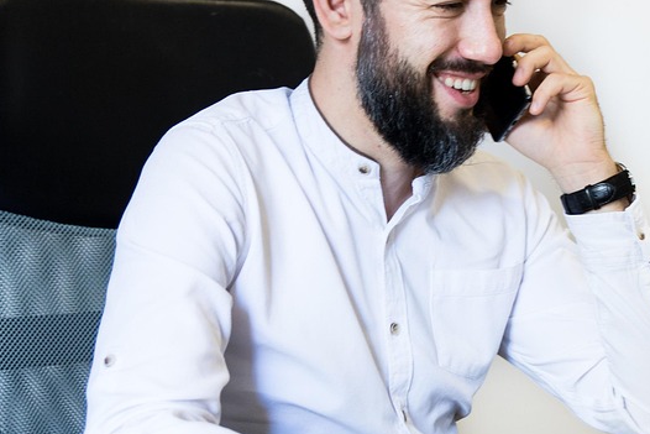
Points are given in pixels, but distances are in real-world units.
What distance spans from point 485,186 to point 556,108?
0.50ft

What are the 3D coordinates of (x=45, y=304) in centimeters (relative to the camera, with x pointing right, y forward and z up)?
(-33, 160, -10)

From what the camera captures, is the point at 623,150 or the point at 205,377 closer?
the point at 205,377

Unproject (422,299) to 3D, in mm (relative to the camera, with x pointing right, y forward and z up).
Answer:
(121, 1631, -103)

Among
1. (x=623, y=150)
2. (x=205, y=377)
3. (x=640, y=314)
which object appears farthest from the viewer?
(x=623, y=150)

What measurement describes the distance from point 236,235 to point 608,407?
53 cm

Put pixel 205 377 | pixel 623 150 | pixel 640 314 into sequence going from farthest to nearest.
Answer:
pixel 623 150 → pixel 640 314 → pixel 205 377

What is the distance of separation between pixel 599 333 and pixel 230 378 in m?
0.46

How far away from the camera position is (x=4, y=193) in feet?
5.14

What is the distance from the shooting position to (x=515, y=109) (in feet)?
5.48

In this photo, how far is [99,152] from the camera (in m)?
1.63

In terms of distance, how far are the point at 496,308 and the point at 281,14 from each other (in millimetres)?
493

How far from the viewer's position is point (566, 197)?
1616 millimetres

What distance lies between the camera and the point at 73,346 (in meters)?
1.62

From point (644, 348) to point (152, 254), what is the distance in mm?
597

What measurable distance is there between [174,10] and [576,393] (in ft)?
2.36

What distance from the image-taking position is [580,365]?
1.69m

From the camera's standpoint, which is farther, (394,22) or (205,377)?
(394,22)

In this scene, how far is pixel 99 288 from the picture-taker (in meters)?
1.65

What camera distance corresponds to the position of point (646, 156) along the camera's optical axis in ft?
8.20

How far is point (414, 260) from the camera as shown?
163cm

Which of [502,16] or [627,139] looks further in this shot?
[627,139]

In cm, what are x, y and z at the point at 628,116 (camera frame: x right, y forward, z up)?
(58, 248, 19)
